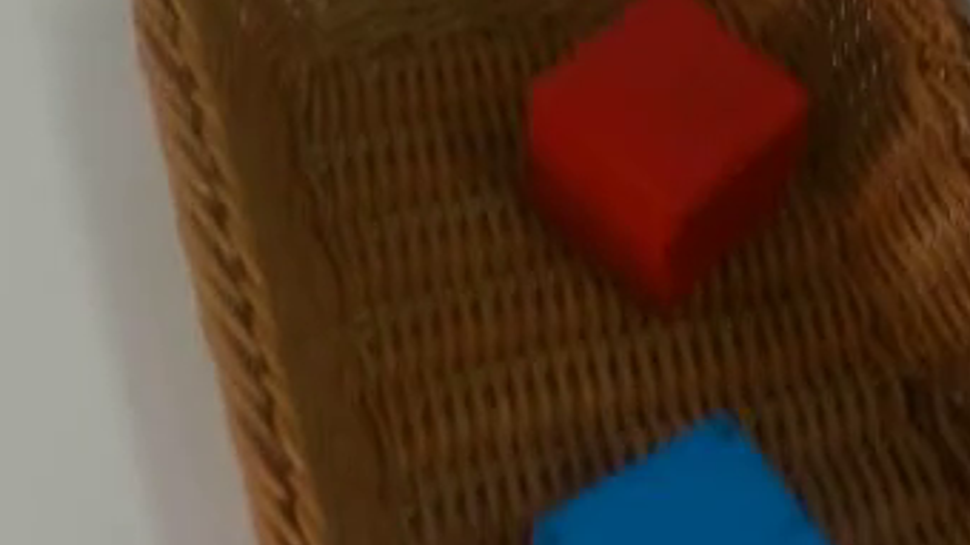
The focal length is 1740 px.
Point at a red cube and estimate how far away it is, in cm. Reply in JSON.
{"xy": [663, 129], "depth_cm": 40.8}
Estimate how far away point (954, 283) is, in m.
0.42
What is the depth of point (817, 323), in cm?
44.5
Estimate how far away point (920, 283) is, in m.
0.43
